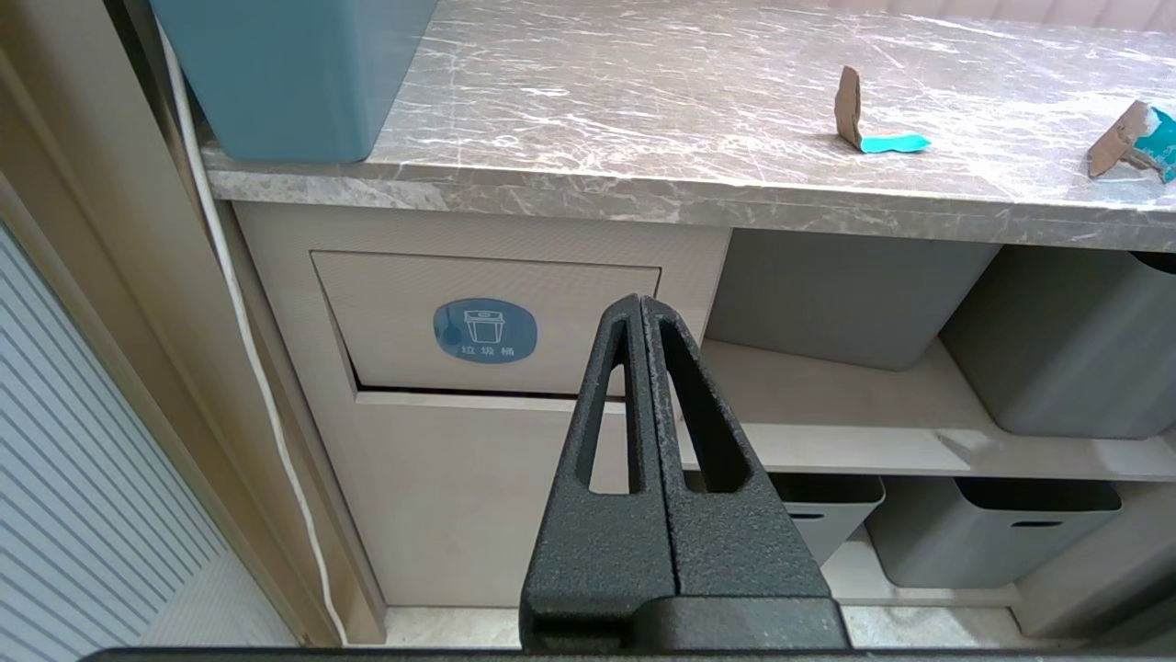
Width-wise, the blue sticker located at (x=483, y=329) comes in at 102 millimetres.
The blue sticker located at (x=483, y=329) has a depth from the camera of 596 millimetres.
